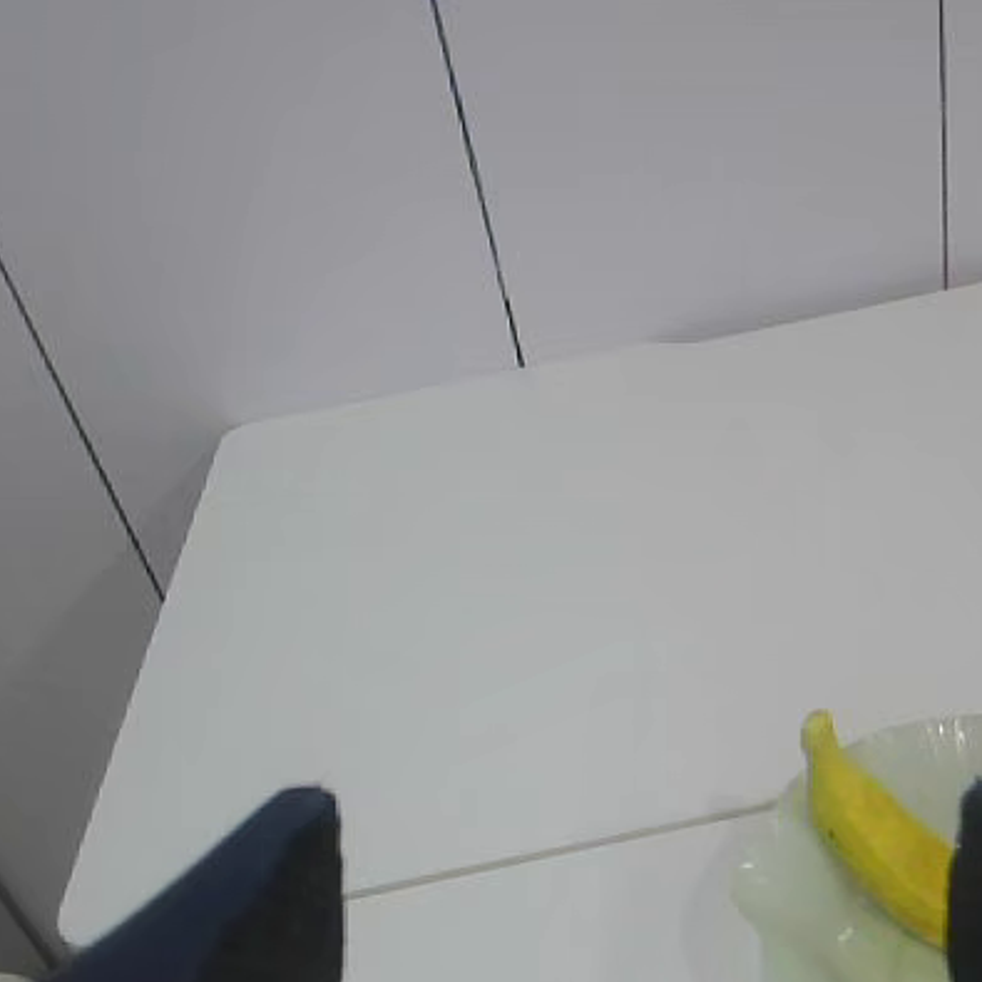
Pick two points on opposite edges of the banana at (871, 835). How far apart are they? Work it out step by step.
Actual size ≈ 3.6 cm
Opposite edges: (843, 862), (902, 808)
Size in the image = √((902 - 843)² + (862 - 808)²) = 80 px
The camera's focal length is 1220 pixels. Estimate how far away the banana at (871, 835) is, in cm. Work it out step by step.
Distance from the camera = focal length × actual size / size in the image = 1220 × 3.6 / 80 = 54.9 cm
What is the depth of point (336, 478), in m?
1.03
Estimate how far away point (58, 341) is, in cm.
109.1
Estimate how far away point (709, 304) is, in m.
1.13
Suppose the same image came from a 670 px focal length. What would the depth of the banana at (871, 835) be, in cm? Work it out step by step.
Distance from the camera = focal length × actual size / size in the image = 670 × 3.6 / 80 = 30.1 cm
